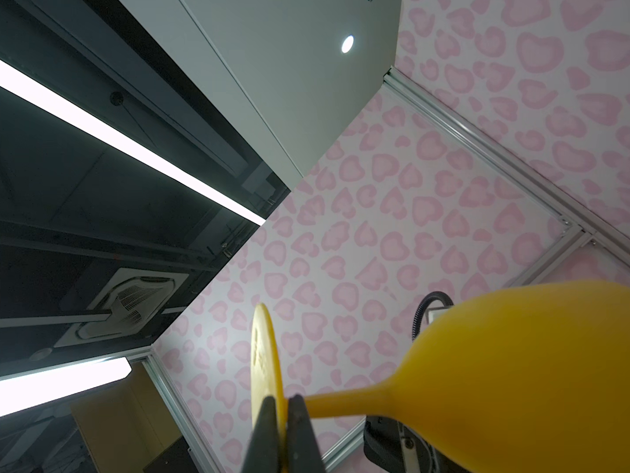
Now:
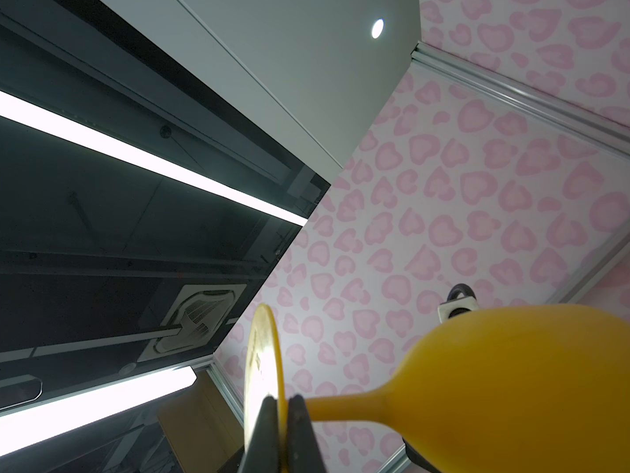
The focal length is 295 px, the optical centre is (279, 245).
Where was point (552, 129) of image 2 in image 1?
[491, 170]
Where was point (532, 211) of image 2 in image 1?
[468, 239]
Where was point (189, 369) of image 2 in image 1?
[124, 360]
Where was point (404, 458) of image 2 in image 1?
[337, 455]
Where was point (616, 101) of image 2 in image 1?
[542, 156]
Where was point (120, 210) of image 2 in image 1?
[52, 176]
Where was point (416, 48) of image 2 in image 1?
[388, 72]
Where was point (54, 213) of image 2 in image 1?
out of view
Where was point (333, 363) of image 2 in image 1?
hidden
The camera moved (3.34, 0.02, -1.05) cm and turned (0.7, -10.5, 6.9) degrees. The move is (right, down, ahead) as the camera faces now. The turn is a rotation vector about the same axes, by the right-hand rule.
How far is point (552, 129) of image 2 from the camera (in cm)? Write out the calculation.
Match in image 1: (491, 170)
Lens distortion: small, but non-square pixels can throw off triangulation
Estimated depth ≈ 61.4 cm
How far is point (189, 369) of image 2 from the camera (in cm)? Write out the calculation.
Match in image 1: (124, 360)
Lens distortion: small, but non-square pixels can throw off triangulation
Estimated depth ≈ 85.4 cm
